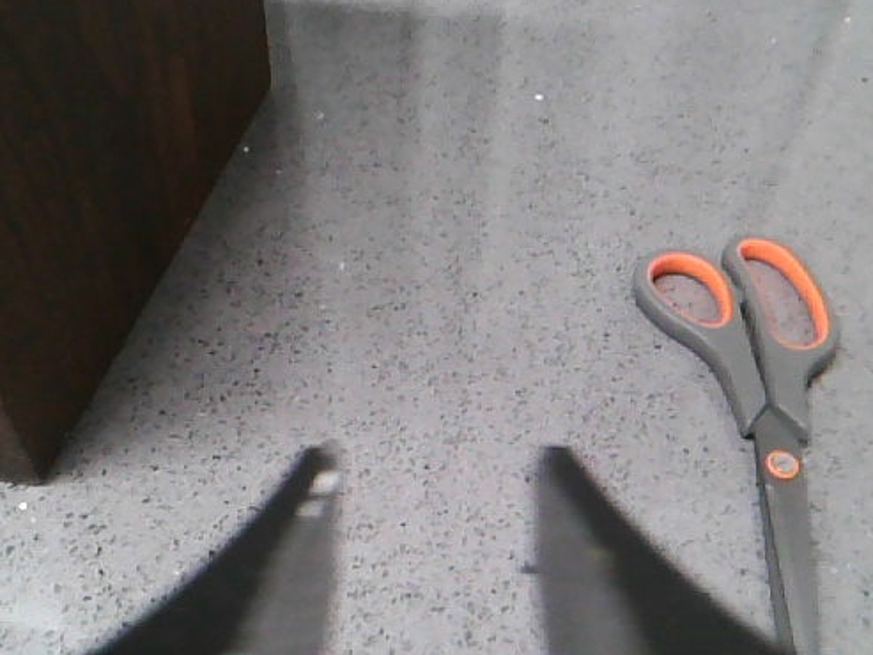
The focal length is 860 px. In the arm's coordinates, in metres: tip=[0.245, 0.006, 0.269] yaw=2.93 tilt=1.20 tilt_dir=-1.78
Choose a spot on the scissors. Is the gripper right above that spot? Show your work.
Scissors: at (771, 397)
Spot straight below the gripper: below the image
Gap right in the image ≈ 0.118 m
Gap up in the image ≈ 0.139 m
Image right, in the arm's axes = (cos(yaw), sin(yaw)) = (cos(2.93), sin(2.93)) = (-0.978, 0.210)
Image up, in the arm's axes = (-sin(yaw), cos(yaw)) = (-0.210, -0.978)
Move = gap right * image right + gap up * image up = 0.118 * (-0.978, 0.210) + 0.139 * (-0.210, -0.978) = (-0.145, -0.111) m
Target = tip + move = (0.245, 0.006) + (-0.145, -0.111) = (0.100, -0.105) m
Distance to move = sqrt((-0.145)^2 + (-0.111)^2) = 0.183 m
Lined up (within 0.02 m)? 0.183 >= 0.02, so no
